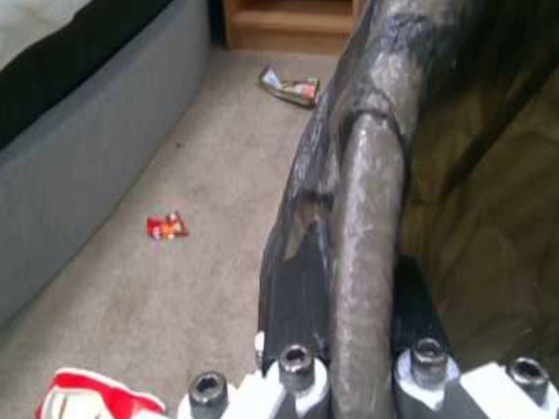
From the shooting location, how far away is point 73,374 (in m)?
0.595

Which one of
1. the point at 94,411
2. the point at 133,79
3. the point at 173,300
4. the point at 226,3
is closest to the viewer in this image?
the point at 94,411

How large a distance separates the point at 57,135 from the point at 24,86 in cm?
8.0

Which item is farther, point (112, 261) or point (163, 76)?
point (163, 76)

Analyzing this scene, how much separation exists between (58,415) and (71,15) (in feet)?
1.481

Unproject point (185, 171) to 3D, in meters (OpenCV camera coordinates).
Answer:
(-0.200, -0.060, 0.981)

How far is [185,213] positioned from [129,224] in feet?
0.348

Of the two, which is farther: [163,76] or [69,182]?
[163,76]

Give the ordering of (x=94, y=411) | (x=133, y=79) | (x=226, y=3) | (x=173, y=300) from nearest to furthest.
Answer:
(x=94, y=411) < (x=173, y=300) < (x=133, y=79) < (x=226, y=3)

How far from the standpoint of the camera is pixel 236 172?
981 mm

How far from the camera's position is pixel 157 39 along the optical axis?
3.272 ft

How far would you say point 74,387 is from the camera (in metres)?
0.573

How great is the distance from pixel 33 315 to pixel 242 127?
55.9cm

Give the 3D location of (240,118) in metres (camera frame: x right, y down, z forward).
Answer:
(-0.096, -0.167, 1.130)

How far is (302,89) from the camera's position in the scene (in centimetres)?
117.2

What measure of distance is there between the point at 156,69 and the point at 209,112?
0.571ft

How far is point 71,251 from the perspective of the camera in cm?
81.7

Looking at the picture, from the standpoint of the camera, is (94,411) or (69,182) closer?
(94,411)

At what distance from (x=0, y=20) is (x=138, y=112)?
0.376 metres

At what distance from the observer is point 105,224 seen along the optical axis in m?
0.869

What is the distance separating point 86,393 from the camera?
1.823ft

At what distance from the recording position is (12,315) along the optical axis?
711mm

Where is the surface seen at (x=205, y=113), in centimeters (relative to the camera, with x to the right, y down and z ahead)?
(-18.4, -17.6, 114.0)
